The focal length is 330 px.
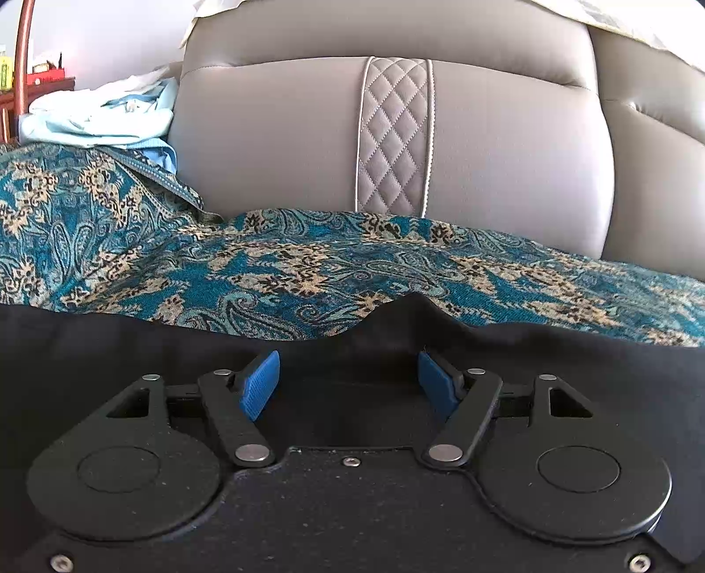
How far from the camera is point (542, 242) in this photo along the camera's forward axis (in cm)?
37.2

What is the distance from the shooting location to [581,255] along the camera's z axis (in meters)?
0.38

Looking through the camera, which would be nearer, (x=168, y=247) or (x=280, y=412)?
(x=280, y=412)

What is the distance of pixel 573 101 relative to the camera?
332mm

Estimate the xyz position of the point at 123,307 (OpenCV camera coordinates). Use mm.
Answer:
(-179, 24, 213)

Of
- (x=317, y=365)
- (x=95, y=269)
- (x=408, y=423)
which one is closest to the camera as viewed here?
(x=408, y=423)

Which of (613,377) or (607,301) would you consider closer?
(613,377)

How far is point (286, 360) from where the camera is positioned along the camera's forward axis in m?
0.14

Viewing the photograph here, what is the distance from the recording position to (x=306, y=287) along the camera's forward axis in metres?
0.24

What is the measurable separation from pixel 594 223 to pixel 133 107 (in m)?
0.74

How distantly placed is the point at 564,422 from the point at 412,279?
7.57 inches

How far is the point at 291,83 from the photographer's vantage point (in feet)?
1.21

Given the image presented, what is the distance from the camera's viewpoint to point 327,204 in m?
0.39

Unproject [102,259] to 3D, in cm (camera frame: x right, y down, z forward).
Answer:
(-27.1, -2.0, 28.2)

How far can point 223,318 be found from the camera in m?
0.20

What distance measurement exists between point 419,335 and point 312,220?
0.874 feet

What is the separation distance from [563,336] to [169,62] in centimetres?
94.5

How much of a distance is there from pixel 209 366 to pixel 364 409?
7.5cm

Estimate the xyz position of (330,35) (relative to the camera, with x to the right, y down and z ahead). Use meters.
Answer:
(-0.029, -0.336, 0.365)

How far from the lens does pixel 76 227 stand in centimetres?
25.9

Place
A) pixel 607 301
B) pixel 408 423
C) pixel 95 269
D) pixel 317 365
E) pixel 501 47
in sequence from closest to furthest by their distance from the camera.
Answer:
1. pixel 408 423
2. pixel 317 365
3. pixel 607 301
4. pixel 95 269
5. pixel 501 47

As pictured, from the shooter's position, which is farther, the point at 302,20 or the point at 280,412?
the point at 302,20
